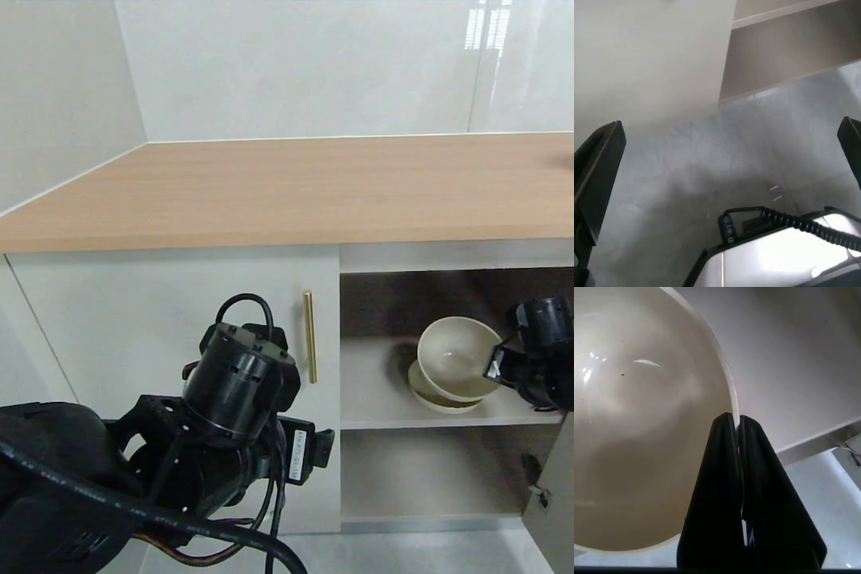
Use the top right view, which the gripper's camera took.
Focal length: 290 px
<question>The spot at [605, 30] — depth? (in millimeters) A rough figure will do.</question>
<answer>Maybe 247 mm.</answer>
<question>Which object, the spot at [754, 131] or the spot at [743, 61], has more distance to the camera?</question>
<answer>The spot at [754, 131].</answer>
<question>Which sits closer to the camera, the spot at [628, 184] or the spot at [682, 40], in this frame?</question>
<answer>Should be the spot at [682, 40].</answer>
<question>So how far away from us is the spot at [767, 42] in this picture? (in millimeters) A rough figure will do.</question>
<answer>I'd estimate 613 mm.</answer>
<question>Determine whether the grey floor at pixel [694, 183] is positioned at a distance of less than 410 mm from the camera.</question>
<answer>No.</answer>
